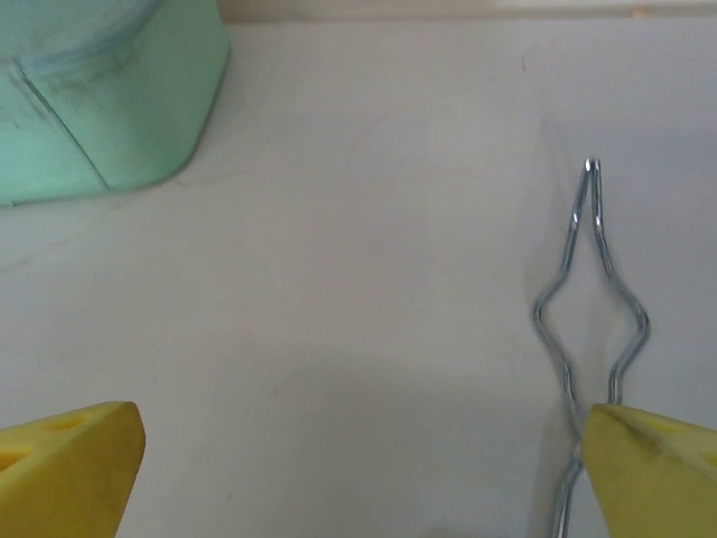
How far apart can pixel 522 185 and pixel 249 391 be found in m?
0.175

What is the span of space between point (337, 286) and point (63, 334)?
13.7 centimetres

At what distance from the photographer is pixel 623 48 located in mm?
315

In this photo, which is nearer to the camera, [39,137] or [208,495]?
[208,495]

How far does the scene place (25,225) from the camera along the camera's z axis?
0.884ft

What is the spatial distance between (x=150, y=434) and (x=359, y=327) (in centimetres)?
9.5

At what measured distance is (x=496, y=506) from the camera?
0.146 m

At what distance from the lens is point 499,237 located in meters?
0.218

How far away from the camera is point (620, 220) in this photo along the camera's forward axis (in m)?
0.214

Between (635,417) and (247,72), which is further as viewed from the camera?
(247,72)

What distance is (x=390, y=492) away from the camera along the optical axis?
15.2 cm

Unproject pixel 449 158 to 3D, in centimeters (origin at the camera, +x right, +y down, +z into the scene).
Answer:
(5.5, -6.5, 26.1)

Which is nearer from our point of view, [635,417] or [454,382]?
[635,417]

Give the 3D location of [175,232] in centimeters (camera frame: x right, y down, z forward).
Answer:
(-10.3, -2.1, 25.0)

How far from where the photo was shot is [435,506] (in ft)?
0.485

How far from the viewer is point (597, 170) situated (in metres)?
0.238

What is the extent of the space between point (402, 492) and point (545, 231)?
139 millimetres
